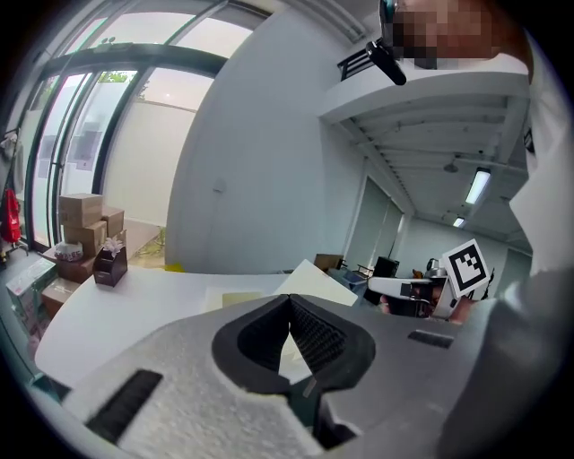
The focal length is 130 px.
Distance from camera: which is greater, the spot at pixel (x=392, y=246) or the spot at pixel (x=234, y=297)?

the spot at pixel (x=392, y=246)

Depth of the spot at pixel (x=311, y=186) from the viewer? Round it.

~1.5 m

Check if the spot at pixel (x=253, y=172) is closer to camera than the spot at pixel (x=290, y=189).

yes

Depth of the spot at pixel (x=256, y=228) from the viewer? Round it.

~1.3 m

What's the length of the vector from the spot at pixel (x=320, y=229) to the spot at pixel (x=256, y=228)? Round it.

~0.9 m

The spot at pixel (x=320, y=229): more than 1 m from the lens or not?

yes

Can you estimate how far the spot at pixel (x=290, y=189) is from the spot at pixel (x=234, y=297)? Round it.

~1.2 m

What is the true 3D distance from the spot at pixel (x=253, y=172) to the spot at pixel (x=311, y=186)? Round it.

~0.7 m

